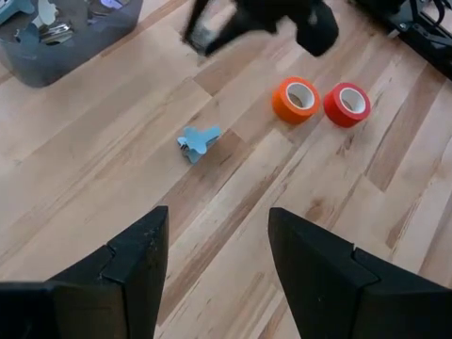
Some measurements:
distance from camera to the red tape roll at (347, 106)	43.8 cm
width (the red tape roll at (347, 106))	6.6 cm
